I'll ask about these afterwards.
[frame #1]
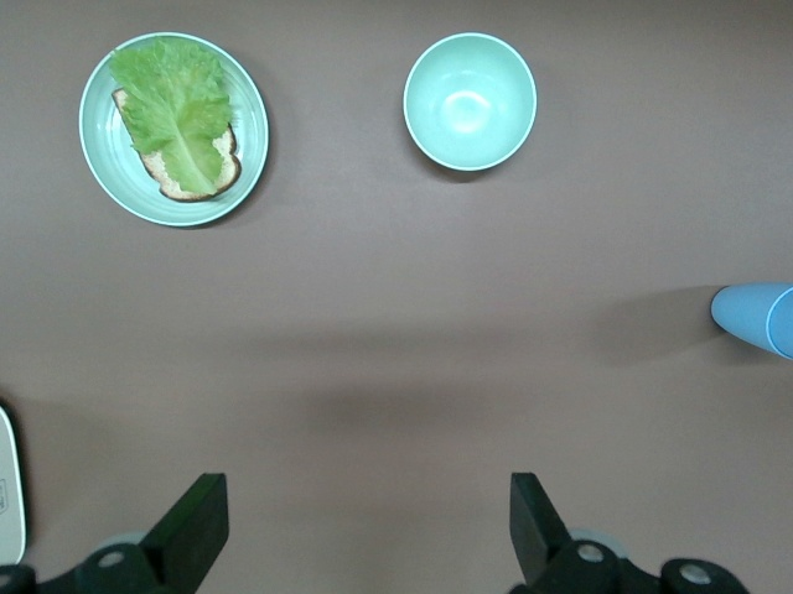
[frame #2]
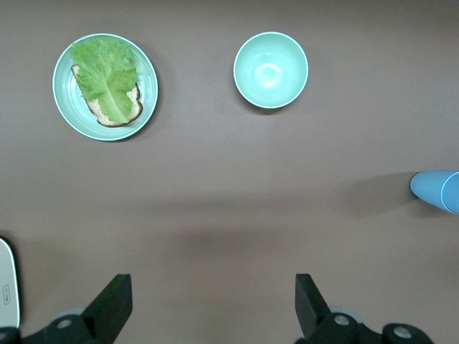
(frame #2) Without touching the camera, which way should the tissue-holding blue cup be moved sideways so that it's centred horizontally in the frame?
left
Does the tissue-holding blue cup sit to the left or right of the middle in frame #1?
right
